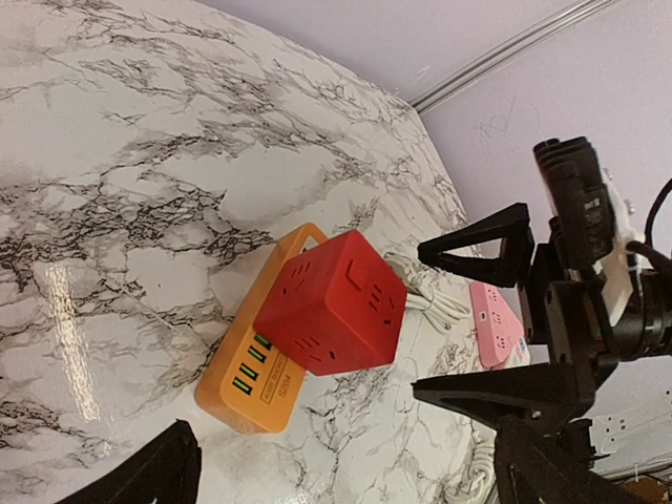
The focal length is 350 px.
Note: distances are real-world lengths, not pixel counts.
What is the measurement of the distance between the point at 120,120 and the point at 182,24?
0.551 ft

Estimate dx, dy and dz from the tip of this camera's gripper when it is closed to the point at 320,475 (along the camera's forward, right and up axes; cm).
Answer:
(13.1, -1.7, -10.3)

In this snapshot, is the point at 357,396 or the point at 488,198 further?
the point at 488,198

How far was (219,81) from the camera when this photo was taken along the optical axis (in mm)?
307

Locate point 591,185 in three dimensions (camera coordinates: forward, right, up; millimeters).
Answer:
(110, 94, 28)

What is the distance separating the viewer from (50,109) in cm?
16.8

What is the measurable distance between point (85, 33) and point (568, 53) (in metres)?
0.851

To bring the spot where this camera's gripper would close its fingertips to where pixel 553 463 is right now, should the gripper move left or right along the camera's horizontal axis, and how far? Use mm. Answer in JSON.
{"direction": "right", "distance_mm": 47}

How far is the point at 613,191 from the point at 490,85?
74.1cm

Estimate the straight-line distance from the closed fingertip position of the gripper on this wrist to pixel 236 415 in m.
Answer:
0.105

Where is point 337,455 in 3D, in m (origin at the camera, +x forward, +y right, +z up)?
(0.243, -0.004, -0.149)

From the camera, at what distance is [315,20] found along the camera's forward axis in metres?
0.451

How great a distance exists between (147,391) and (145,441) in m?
0.028

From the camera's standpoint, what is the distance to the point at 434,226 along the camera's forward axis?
55.9 centimetres

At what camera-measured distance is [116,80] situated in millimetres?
215

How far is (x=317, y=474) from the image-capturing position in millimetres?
223

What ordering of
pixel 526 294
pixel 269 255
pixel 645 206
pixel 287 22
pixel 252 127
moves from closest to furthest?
pixel 526 294 < pixel 269 255 < pixel 252 127 < pixel 287 22 < pixel 645 206

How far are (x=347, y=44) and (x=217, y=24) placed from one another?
26.0cm

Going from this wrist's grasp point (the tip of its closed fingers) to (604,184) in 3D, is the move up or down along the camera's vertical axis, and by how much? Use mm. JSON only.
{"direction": "up", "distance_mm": 81}

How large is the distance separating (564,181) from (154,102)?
0.926 feet

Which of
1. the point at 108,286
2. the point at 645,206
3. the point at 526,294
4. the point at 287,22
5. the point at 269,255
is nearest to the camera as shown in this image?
the point at 108,286

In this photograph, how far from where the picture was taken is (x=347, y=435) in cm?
25.9

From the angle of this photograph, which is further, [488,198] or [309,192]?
[488,198]

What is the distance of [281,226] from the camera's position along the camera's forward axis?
0.978 ft

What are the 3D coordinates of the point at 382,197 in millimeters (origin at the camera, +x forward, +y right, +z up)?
(457, 52, 80)

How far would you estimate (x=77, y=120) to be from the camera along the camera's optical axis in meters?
0.182
